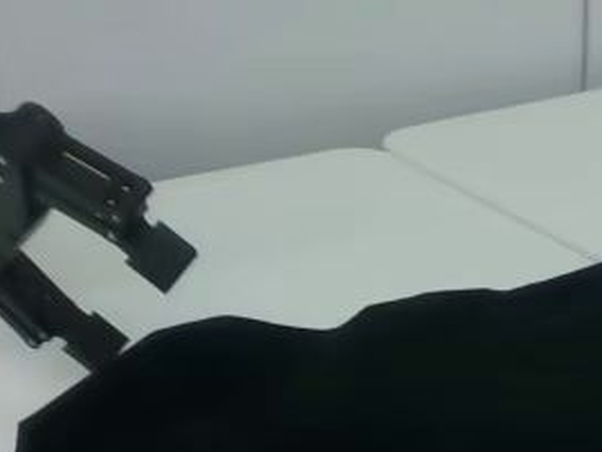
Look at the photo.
> Could you estimate how far the spot at pixel (x=84, y=444) is from the camera?
48.6 cm
> What's the range from the camera to the spot at pixel (x=387, y=16)?
86.3 cm
> From the camera, how far is the spot at pixel (x=245, y=178)?
78.3 cm
> How big is the depth gap between the spot at pixel (x=452, y=187) and the spot at pixel (x=470, y=284)?
13.1 cm
> Tell me the distance from the viewpoint to the spot at pixel (x=520, y=185).
74.5 cm
